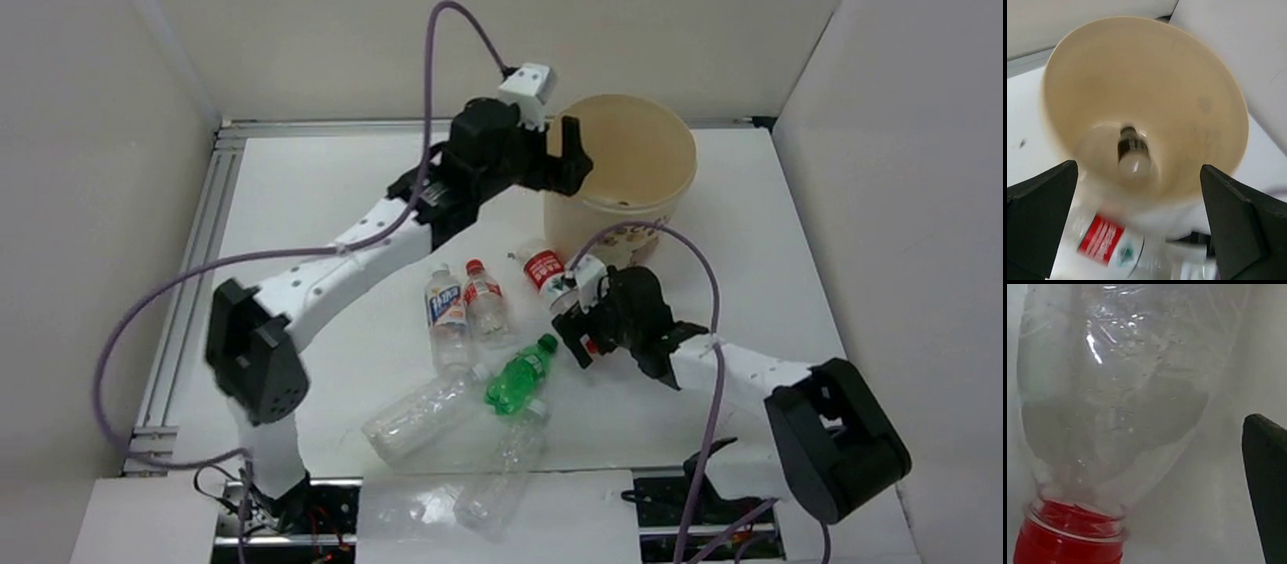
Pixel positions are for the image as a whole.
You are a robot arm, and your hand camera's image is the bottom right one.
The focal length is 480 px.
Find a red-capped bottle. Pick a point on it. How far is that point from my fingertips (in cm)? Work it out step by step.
Where the fingertips would meet: pixel (1107, 424), depth ≈ 14.9 cm
Red-capped bottle: pixel (1128, 367), depth ≈ 12.5 cm
Forward = object depth - fingertip depth = 12.5 - 14.9 = -2.4 cm
Right of the fingertips ≈ 0.6 cm
Down from the fingertips ≈ -1.8 cm
Straight-line distance = √(forward² + right² + down²) = √((-2.4)² + 0.6² + (-1.8)²) = 3.1 cm
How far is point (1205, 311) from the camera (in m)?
0.126
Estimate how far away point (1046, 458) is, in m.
0.134
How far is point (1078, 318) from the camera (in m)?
0.124
